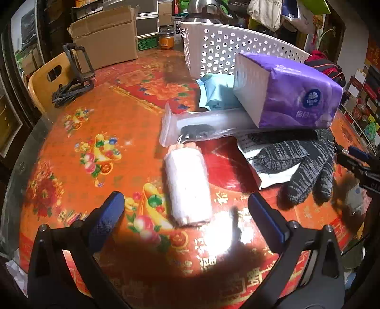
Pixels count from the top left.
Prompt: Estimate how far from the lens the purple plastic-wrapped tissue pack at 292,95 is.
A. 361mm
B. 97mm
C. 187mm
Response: B

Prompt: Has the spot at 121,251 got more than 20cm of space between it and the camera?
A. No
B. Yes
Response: A

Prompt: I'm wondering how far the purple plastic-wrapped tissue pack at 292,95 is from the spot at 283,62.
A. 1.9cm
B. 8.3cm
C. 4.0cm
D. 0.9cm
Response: C

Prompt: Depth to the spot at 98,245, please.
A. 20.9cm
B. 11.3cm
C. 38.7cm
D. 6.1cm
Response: D

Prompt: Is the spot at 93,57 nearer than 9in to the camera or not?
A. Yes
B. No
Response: B

